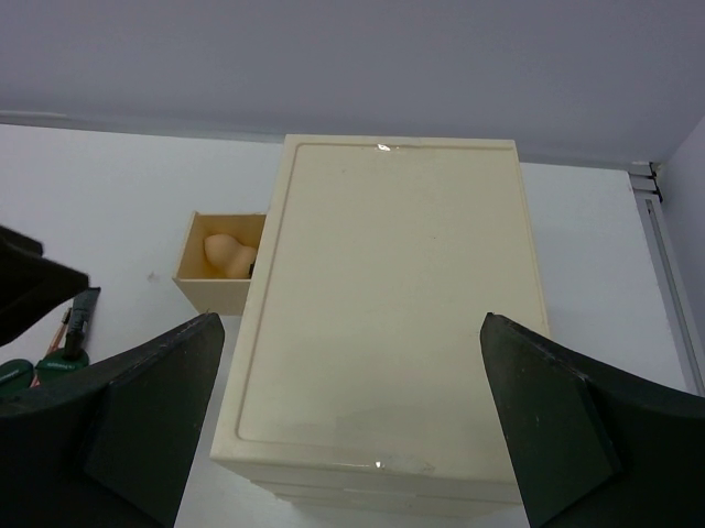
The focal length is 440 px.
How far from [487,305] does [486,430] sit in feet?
0.225

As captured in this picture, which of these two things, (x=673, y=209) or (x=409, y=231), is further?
(x=673, y=209)

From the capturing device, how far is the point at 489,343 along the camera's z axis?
13.9 cm

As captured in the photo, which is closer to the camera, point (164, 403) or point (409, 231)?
point (164, 403)

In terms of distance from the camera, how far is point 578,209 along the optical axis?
0.576 metres

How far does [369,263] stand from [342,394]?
81 millimetres

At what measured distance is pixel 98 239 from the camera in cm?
58.2

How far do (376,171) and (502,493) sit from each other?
8.24 inches

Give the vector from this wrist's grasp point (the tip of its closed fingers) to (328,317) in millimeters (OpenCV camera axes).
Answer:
(-11, 10, 96)

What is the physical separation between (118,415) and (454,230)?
0.225 meters

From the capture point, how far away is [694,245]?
535 millimetres

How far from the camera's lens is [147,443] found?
0.096 m

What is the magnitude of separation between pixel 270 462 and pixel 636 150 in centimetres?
65.8

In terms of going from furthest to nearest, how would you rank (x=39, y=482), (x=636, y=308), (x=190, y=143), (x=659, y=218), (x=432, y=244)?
(x=190, y=143) → (x=659, y=218) → (x=636, y=308) → (x=432, y=244) → (x=39, y=482)

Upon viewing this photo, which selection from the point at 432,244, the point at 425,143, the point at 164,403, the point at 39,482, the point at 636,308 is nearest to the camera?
the point at 39,482

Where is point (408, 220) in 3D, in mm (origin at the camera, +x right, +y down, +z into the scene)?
(38, -27, 280)

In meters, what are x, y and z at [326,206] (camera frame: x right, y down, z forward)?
(-0.015, -0.037, 0.289)

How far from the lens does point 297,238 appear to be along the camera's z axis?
276 mm

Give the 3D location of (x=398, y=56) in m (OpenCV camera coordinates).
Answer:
(0.063, -0.264, 0.552)

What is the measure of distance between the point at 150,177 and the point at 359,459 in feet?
1.879

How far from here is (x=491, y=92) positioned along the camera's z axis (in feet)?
1.885

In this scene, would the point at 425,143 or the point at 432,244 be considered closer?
the point at 432,244

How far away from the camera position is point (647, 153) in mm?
616

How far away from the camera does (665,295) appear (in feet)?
1.688

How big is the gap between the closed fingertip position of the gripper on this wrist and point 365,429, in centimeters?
8.8

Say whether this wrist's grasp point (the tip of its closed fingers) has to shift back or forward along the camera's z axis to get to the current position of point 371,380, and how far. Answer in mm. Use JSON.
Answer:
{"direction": "forward", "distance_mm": 76}

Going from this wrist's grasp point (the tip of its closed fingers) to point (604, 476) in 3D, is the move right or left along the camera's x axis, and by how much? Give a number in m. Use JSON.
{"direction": "right", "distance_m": 0.044}
